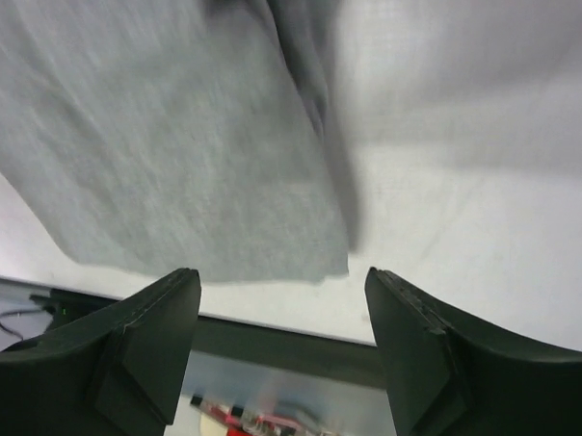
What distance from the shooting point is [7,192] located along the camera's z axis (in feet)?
1.18

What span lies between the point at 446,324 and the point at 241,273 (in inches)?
7.86

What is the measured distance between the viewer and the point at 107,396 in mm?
73

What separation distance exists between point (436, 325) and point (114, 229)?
25.5cm

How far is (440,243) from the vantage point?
245 millimetres

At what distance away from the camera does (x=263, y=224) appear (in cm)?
23.1

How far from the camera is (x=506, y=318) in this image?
29.2 centimetres

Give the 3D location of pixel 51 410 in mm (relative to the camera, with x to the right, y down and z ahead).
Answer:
(-37, 30, 56)

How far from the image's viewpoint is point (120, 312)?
0.09 meters

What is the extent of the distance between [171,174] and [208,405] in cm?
92.4

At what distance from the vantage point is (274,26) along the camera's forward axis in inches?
6.12

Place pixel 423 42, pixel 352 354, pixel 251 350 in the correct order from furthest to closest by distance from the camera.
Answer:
1. pixel 251 350
2. pixel 352 354
3. pixel 423 42

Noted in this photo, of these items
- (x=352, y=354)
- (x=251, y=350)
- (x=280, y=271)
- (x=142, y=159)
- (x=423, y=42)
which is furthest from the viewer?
(x=251, y=350)

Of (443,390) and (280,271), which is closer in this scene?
(443,390)

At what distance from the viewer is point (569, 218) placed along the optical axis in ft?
0.66

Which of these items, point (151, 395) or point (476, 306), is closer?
point (151, 395)

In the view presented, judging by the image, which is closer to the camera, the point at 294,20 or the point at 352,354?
the point at 294,20

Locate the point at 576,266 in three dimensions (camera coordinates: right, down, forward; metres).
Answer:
(0.171, 0.029, 0.227)

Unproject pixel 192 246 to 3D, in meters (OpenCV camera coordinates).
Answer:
(-0.069, 0.020, 0.262)

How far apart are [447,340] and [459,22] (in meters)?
0.12

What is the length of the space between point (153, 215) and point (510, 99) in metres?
0.21

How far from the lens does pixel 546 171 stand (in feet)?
0.60
